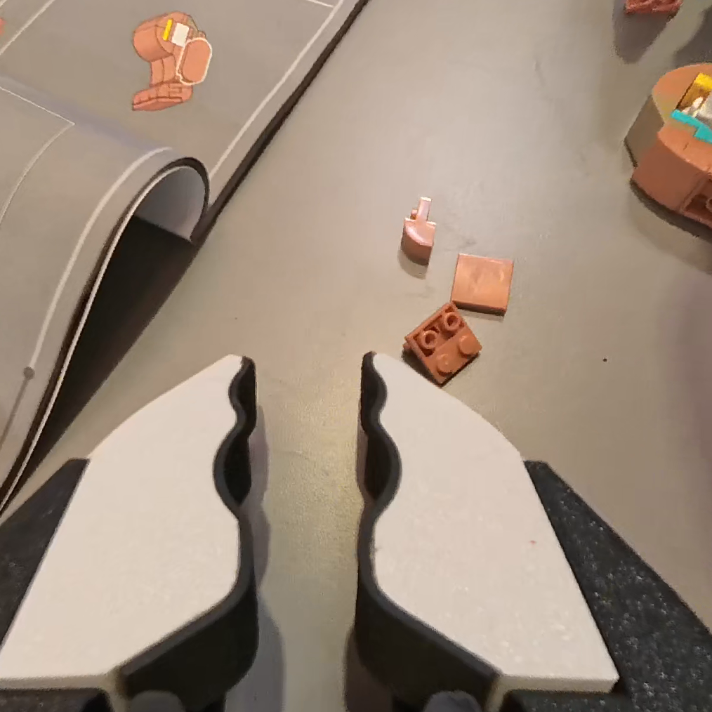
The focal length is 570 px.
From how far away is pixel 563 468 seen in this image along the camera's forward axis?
0.150 m

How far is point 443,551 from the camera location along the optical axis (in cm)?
7.6

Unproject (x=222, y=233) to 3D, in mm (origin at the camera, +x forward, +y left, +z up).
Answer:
(180, 43, 37)

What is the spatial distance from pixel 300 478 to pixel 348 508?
1.5cm

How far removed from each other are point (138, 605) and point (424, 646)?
0.035 meters

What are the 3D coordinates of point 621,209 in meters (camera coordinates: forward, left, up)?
(0.181, -0.078, 0.042)

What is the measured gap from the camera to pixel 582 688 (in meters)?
0.061

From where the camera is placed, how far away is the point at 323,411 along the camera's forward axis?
0.156 metres

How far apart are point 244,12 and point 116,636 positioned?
0.709ft

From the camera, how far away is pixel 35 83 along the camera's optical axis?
7.84 inches

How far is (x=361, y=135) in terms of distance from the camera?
194 millimetres

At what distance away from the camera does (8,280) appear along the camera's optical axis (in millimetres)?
144

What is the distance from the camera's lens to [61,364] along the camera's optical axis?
143mm

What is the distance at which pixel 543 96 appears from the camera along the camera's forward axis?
0.652 ft

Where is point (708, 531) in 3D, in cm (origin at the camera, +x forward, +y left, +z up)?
(14.3, -8.6, -4.4)
